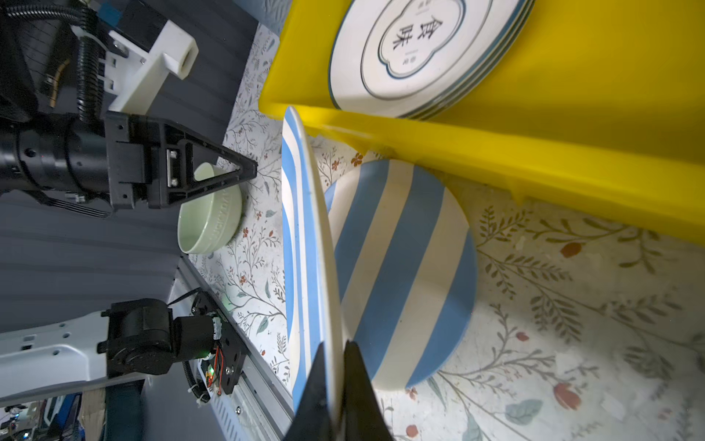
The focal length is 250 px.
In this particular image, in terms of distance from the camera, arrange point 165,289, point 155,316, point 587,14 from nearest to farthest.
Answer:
point 587,14
point 155,316
point 165,289

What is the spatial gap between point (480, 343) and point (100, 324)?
43.4cm

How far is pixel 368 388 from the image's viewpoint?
69 mm

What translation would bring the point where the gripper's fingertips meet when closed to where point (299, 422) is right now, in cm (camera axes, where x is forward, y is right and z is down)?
(-3.6, -0.9, -0.4)

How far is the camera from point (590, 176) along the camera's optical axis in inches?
3.30

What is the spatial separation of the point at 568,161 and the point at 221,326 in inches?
18.38

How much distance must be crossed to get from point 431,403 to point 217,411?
356 mm

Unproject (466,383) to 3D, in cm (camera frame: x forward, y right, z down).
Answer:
(17.6, 9.1, 11.3)

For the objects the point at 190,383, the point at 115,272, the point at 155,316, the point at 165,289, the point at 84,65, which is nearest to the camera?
the point at 84,65

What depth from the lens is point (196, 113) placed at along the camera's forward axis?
61.1cm

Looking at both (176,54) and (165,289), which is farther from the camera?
(165,289)

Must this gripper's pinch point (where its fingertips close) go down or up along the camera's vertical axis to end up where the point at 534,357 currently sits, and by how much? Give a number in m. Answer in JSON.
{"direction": "down", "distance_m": 0.034}

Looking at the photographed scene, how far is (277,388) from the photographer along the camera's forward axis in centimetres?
30.7

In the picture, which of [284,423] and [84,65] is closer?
[84,65]

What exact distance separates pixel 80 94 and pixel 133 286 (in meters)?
0.563

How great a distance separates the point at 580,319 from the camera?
14.6 centimetres

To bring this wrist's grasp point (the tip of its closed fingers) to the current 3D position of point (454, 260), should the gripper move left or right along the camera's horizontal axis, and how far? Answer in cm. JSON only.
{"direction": "right", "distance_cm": 8.9}

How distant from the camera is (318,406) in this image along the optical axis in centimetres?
6.2

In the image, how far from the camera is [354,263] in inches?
10.00

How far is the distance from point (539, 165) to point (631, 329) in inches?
4.60

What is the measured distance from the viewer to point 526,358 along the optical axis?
0.158m

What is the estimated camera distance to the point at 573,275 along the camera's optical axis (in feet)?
0.497

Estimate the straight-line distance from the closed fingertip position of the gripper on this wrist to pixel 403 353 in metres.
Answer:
0.130

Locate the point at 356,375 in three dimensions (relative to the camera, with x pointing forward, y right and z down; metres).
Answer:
(0.074, 0.005, 0.045)

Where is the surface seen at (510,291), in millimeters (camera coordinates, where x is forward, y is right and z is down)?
(171, 118, 50)

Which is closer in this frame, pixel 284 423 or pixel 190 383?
pixel 284 423

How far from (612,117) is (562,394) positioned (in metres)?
0.158
